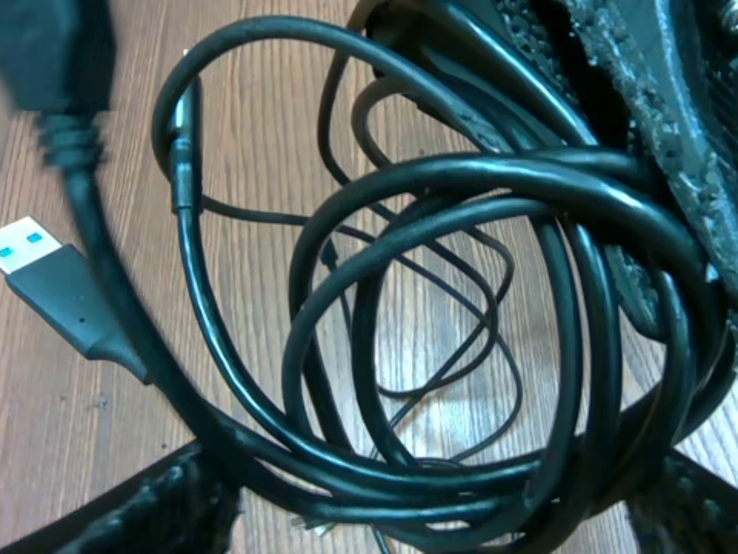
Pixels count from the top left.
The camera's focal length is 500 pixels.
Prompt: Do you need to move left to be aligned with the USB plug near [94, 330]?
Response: Yep

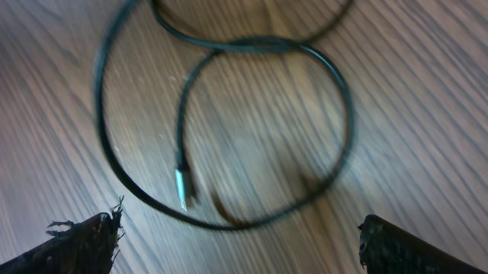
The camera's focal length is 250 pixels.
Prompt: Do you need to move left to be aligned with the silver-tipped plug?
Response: Yep

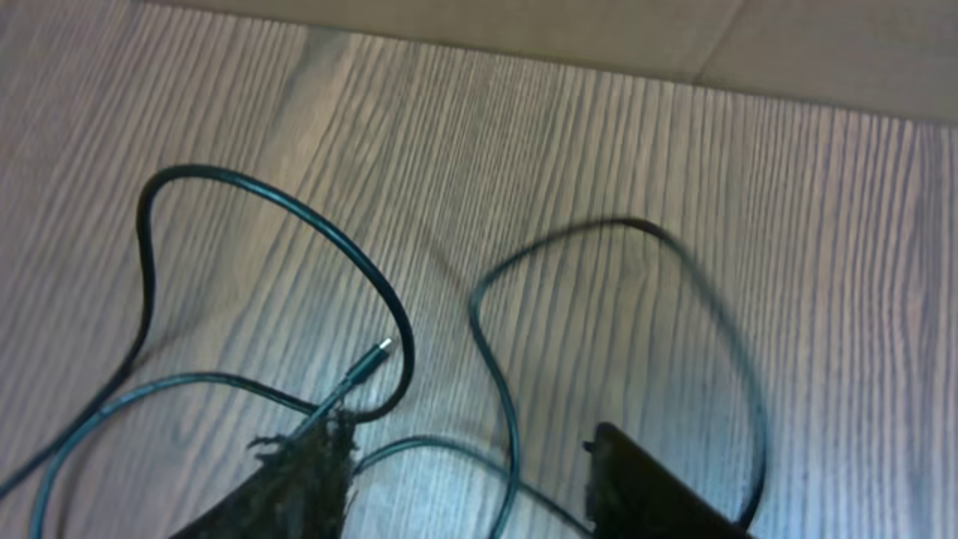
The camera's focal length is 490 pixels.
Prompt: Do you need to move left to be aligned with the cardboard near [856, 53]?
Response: Nope

